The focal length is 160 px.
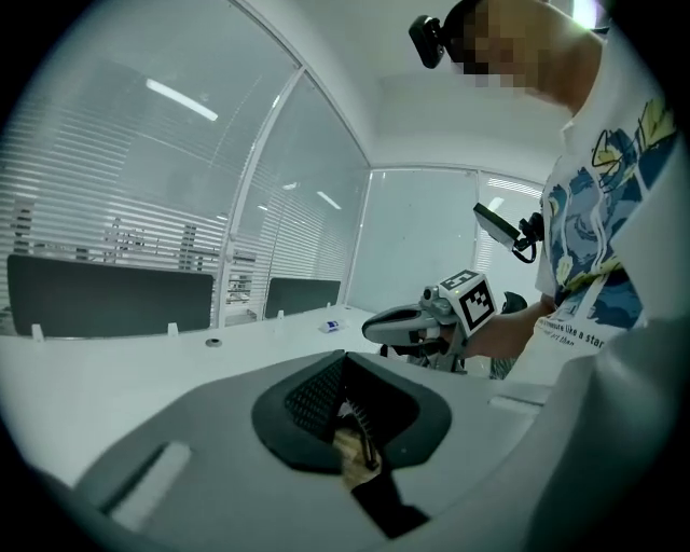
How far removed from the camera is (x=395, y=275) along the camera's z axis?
1482mm

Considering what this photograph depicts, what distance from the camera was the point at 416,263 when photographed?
139.7 centimetres

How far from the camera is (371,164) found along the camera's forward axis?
64.15 inches

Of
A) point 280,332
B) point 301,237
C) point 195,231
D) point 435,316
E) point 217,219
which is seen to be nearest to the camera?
point 435,316

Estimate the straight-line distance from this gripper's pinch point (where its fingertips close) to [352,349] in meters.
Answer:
0.702

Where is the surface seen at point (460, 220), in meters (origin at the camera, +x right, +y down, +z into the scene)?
(1.044, -0.470, 1.230)

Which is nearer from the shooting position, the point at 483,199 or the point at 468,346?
the point at 468,346

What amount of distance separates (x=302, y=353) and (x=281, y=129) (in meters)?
1.115

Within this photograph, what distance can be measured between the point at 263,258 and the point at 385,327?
746 millimetres

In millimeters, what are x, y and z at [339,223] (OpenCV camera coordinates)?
(-40, -416, 1333)

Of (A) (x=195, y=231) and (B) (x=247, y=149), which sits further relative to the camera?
(B) (x=247, y=149)

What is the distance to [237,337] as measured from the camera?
57.7cm

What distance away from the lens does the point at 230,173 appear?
20.94 inches

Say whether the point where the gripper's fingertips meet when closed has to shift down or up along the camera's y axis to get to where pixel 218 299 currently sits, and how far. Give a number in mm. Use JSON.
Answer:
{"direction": "down", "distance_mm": 59}

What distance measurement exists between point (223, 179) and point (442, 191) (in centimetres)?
167.8

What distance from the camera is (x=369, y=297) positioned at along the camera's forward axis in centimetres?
158.5

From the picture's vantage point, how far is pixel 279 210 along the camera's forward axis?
805 mm

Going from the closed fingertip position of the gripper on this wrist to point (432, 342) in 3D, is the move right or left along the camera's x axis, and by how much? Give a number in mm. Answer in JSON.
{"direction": "right", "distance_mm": 120}

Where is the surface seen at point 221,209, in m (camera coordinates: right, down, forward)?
(-0.497, -0.258, 0.544)

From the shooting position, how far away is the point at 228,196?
1.820ft

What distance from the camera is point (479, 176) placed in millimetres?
1138

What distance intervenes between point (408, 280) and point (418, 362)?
1.283m

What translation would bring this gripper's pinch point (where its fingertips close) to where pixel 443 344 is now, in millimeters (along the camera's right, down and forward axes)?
(139, 52, 96)

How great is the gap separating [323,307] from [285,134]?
48.19 inches

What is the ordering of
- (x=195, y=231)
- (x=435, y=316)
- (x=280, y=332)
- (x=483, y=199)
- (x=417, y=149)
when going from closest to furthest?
(x=435, y=316) < (x=195, y=231) < (x=280, y=332) < (x=483, y=199) < (x=417, y=149)

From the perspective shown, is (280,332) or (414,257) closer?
(280,332)

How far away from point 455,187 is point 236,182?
1.716m
